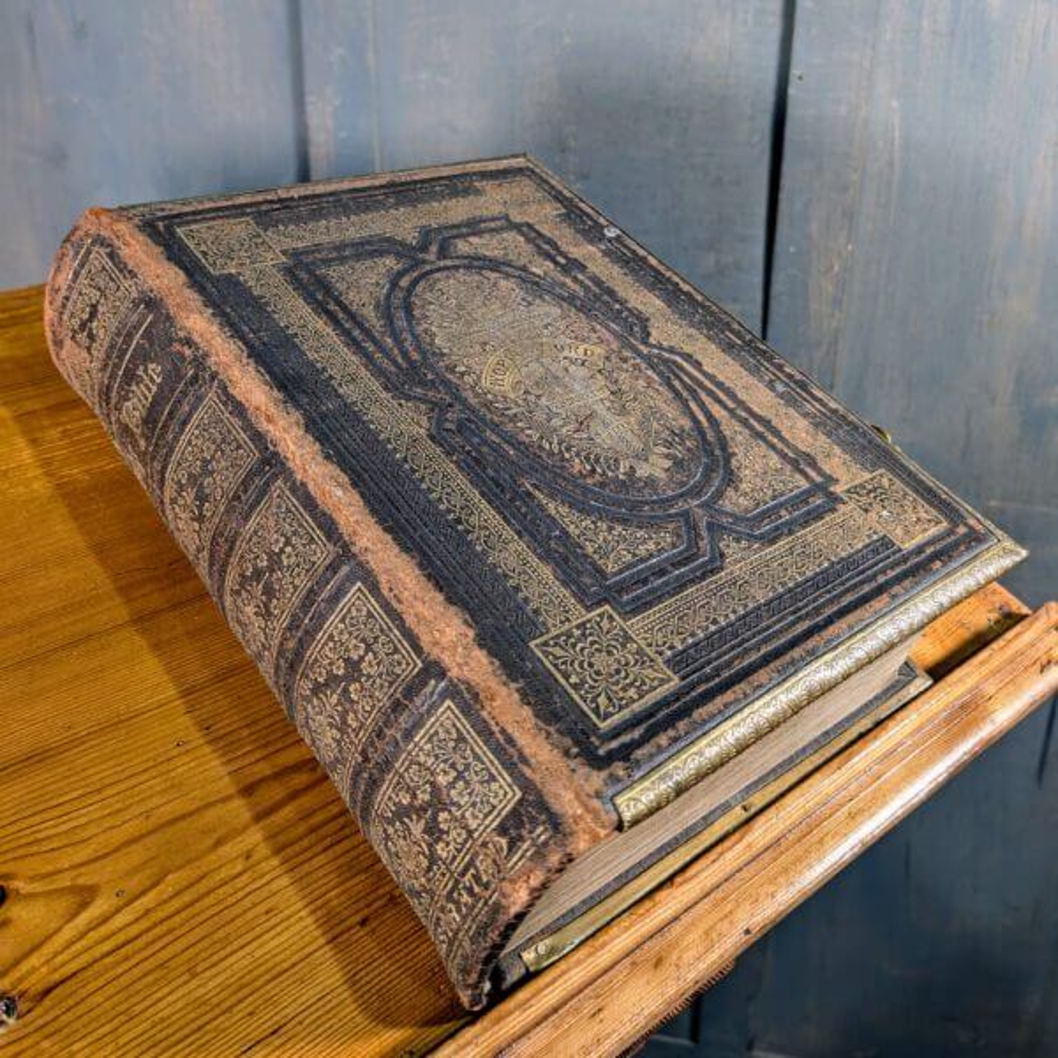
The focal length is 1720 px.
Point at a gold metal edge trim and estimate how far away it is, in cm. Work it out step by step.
Location: (808, 685)
Opposite edges: (618, 812), (1016, 543)
Span in the image = √((1016 − 618)² + (812 − 543)²) = 480 px
True span ≈ 16.3 cm
Depth = focal length × true span / span in the image = 1720 × 16.3 / 480 = 58.4 cm
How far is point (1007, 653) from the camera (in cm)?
71.5
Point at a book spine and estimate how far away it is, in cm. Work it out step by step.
Location: (311, 618)
Opposite edges: (62, 247), (517, 914)
Span in the image = √((517 − 62)² + (914 − 247)²) = 807 px
True span ≈ 28.2 cm
Depth = focal length × true span / span in the image = 1720 × 28.2 / 807 = 60.1 cm
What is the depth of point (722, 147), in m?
0.913
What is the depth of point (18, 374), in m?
0.806
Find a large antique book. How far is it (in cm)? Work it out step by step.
Location: (512, 524)
Opposite edges: (89, 214), (815, 764)
Span in the image = √((815 − 89)² + (764 − 214)²) = 911 px
True span ≈ 33.6 cm
Depth = focal length × true span / span in the image = 1720 × 33.6 / 911 = 63.4 cm
